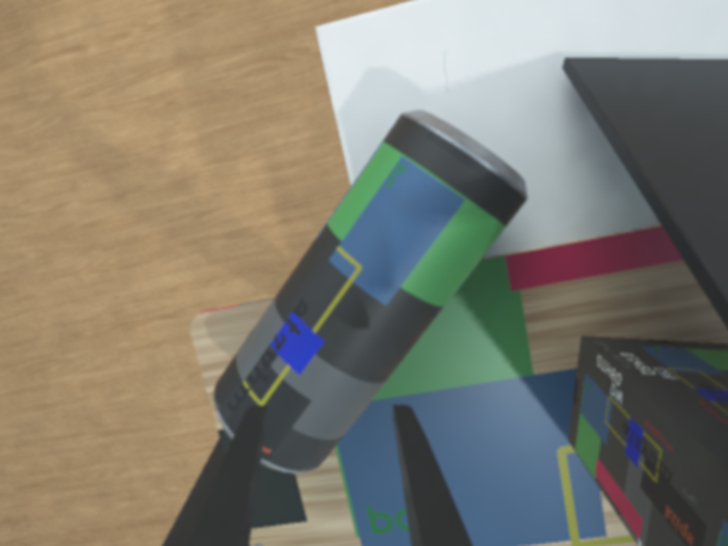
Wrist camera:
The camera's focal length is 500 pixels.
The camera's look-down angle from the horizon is 76 degrees.
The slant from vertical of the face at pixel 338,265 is 55 degrees.
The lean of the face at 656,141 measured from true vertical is 31 degrees.
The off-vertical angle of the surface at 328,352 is 87 degrees.
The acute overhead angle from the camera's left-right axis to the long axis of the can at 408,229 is 55 degrees.
